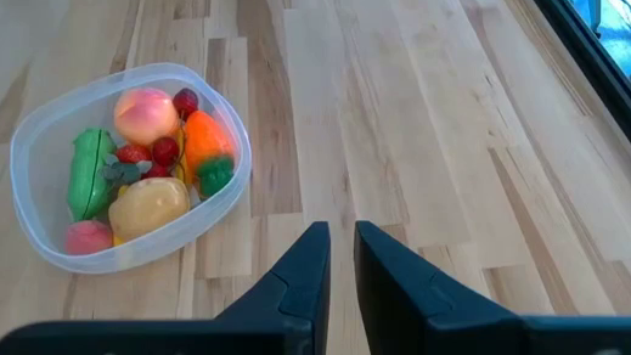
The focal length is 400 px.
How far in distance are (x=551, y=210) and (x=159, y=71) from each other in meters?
0.370

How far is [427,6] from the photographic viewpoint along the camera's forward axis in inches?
19.47

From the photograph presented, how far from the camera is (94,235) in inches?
11.17

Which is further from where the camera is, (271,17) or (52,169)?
(271,17)

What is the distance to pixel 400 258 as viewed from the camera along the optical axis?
0.266 feet

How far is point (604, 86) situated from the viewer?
1.359ft

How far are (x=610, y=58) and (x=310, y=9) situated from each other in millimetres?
341

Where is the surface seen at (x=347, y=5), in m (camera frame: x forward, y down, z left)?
(0.492, -0.216, -0.039)

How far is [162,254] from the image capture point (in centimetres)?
28.4

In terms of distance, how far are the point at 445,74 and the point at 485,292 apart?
0.773ft

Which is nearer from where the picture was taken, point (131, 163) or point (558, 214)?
point (131, 163)

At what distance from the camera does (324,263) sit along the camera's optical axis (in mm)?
79

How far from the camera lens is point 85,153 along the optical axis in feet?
1.044

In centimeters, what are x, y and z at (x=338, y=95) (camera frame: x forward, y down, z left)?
(40.5, -8.5, -2.3)

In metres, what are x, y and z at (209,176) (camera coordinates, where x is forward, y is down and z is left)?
(0.306, -0.001, 0.083)

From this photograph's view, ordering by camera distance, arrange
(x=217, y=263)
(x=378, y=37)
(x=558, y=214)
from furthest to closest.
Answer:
(x=378, y=37), (x=558, y=214), (x=217, y=263)

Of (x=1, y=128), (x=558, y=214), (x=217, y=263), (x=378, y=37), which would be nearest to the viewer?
(x=217, y=263)

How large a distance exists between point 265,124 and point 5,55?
314mm

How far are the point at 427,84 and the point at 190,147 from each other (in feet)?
0.828

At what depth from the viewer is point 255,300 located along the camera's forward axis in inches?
2.51

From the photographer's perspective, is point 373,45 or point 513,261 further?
point 373,45

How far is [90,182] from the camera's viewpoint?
1.001 ft
